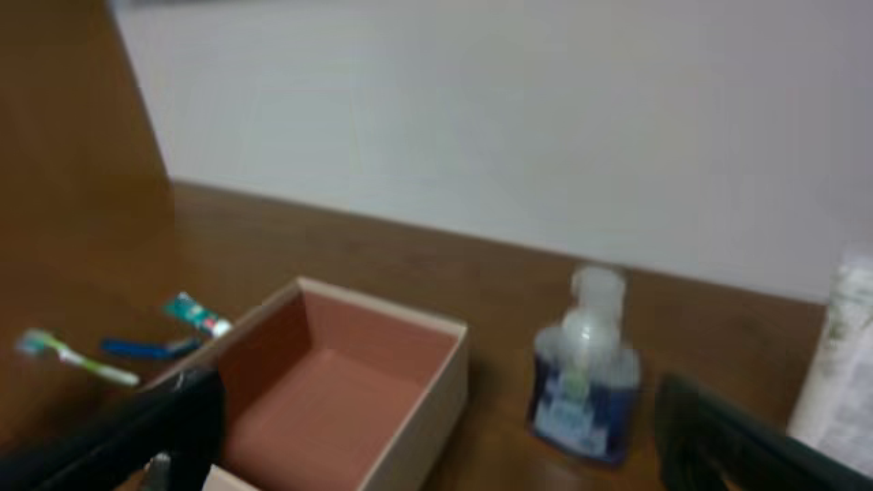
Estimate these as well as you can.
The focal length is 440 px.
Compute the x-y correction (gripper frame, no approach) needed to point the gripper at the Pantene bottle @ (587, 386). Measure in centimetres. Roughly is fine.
Move the gripper 11 centimetres right and 16 centimetres down.
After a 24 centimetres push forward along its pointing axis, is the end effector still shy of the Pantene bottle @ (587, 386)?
No.
